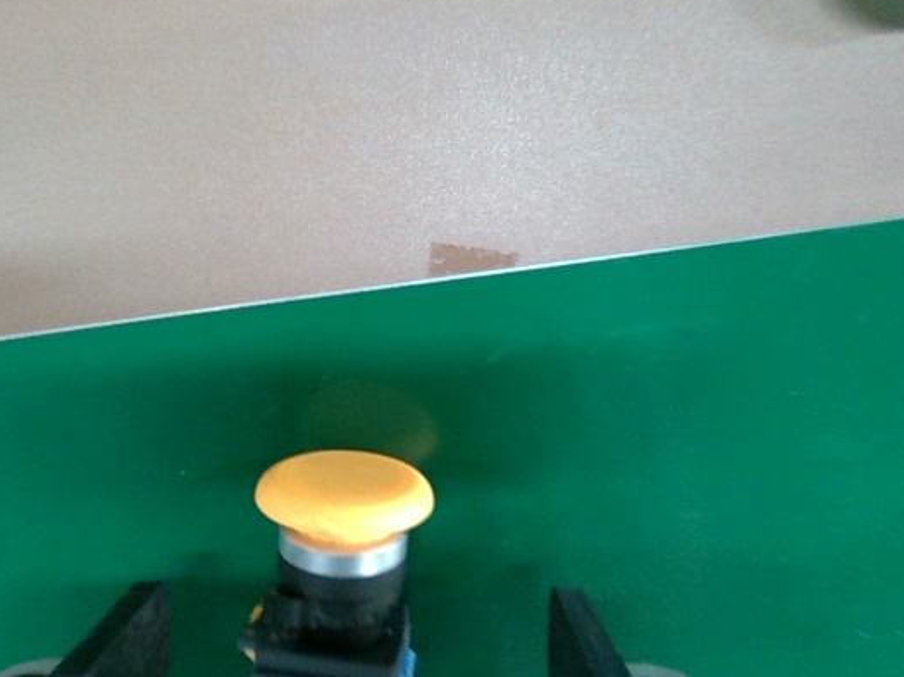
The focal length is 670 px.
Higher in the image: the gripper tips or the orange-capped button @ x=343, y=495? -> The orange-capped button @ x=343, y=495.
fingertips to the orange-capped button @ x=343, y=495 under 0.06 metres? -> Yes.
